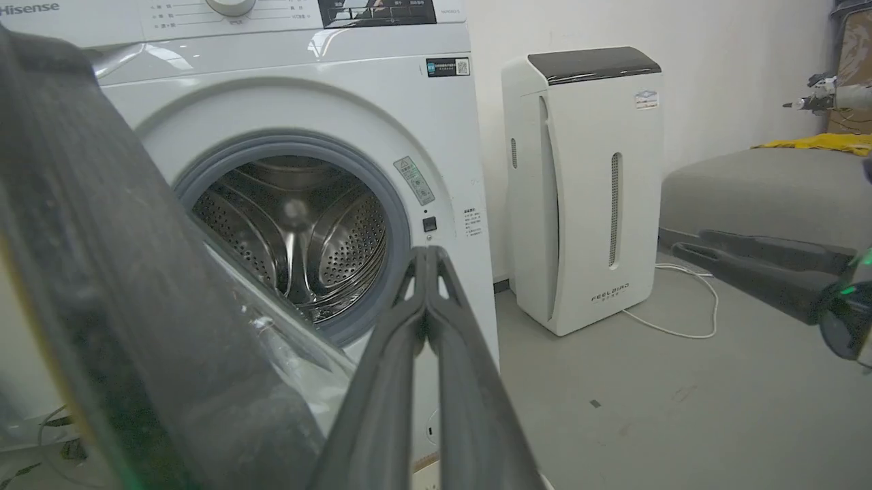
### Could you tell me the width of the white appliance at (580, 94)? A rough figure will do. Reply in plain English.
Just about 16 in.

### I'm curious how long the white appliance at (580, 94) is. A rough figure will do. Reply in plain English.
close to 29 in

